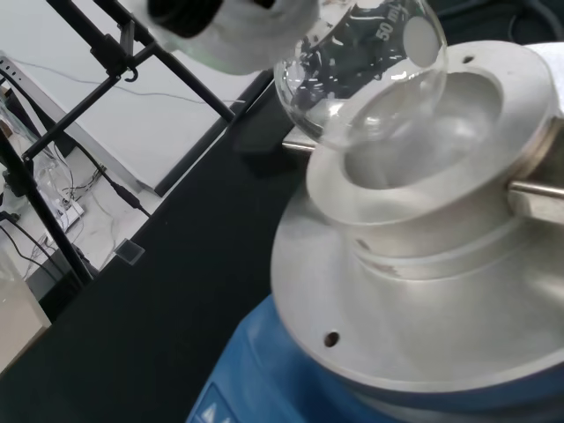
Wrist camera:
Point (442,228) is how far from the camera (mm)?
About 142 mm from the camera.

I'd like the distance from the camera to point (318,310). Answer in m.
That's 0.175 m.

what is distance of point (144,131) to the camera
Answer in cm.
Around 222.8 cm.

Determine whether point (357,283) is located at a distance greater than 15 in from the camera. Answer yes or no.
no

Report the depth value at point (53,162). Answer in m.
I'd estimate 2.914 m.

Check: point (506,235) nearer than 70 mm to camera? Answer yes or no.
no

